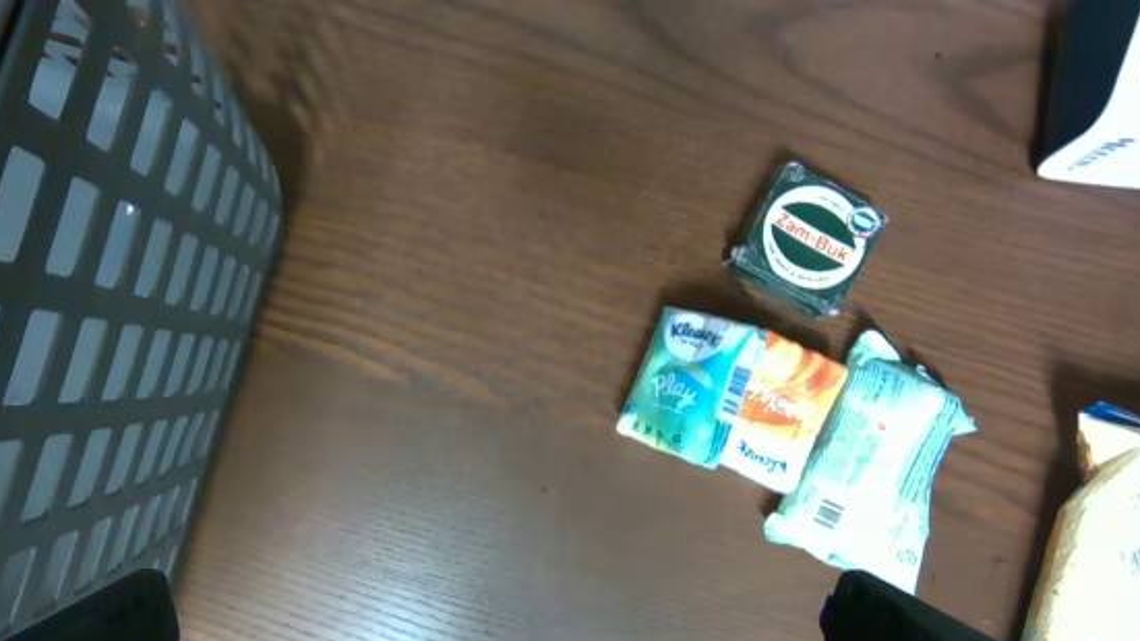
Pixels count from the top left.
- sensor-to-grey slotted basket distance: 195 millimetres.
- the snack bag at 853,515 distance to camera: 347 millimetres.
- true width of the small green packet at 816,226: 63 millimetres.
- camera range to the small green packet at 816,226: 358 millimetres.
